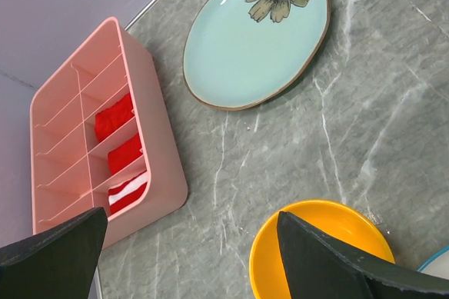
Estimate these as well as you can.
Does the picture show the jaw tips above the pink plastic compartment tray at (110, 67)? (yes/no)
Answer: No.
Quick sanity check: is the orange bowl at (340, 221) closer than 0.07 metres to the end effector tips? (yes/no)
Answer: No.
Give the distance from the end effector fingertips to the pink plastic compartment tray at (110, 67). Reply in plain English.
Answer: I estimate 0.38 metres.
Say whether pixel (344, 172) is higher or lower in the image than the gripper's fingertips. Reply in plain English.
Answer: In the image, pixel (344, 172) appears higher than the gripper's fingertips.
